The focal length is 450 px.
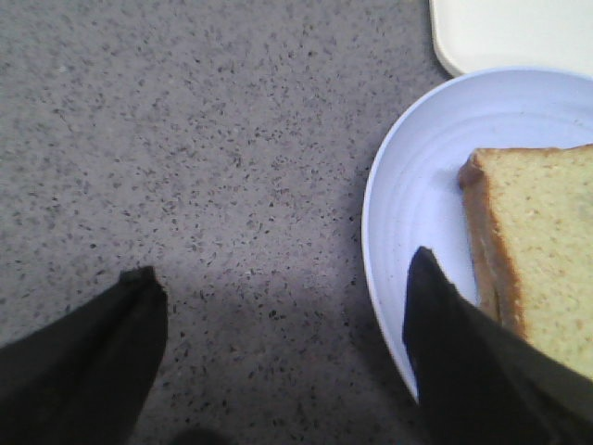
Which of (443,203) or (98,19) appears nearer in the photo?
(443,203)

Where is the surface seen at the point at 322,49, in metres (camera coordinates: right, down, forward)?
(0.016, -0.094, 0.281)

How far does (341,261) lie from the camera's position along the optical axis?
0.218m

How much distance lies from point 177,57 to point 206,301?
14.4cm

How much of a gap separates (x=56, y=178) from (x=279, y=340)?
0.426 feet

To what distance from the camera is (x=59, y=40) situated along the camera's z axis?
257 mm

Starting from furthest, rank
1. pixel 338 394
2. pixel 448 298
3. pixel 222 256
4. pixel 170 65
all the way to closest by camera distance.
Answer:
1. pixel 170 65
2. pixel 222 256
3. pixel 338 394
4. pixel 448 298

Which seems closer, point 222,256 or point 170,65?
point 222,256

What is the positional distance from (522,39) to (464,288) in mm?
190

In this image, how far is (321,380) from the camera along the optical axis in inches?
7.56

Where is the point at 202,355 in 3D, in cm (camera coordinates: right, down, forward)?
(-4.0, 6.4, 19.0)

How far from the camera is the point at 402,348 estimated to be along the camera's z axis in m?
0.176

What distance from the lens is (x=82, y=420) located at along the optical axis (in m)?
0.076

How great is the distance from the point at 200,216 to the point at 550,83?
0.675 feet

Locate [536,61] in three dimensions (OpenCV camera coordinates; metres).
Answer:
(0.157, -0.092, 0.301)

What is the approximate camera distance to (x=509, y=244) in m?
0.193

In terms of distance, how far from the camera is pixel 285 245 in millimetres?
218

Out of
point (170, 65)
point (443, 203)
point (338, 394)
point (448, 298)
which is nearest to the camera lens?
point (448, 298)

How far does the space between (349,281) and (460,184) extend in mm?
82

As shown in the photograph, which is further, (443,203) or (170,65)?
(170,65)

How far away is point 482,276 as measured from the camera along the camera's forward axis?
0.705ft

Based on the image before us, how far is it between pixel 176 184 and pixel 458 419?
17.2cm

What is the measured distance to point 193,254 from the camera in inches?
8.25
